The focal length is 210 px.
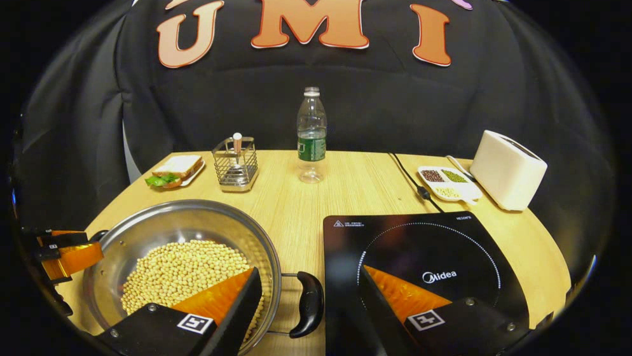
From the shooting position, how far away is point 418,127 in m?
0.622

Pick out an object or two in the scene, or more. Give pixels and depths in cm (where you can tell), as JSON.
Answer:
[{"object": "white toaster", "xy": [508, 170]}, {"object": "pot", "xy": [171, 224], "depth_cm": 24.2}, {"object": "black induction cooktop", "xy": [426, 249], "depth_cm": 20.7}, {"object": "water bottle", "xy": [312, 135]}]

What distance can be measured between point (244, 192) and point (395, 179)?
34.7 centimetres

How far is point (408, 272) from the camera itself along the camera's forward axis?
0.185 m

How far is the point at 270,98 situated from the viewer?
582 millimetres

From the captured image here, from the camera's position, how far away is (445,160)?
0.578m

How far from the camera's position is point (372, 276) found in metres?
0.123

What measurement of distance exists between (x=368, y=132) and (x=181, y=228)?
598 millimetres

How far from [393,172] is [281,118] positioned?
390mm

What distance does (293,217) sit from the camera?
0.343m

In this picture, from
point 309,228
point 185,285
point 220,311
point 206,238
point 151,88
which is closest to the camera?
point 220,311

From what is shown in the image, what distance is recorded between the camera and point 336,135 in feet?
2.123

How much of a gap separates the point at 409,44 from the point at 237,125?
65.1 cm

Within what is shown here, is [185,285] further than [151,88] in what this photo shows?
No

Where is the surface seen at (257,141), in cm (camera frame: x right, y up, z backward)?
(-19.8, 14.2, -66.8)

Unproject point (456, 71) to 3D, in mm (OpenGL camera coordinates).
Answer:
(498, 427, -486)

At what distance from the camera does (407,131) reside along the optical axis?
0.631 metres

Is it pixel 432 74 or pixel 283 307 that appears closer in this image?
pixel 283 307
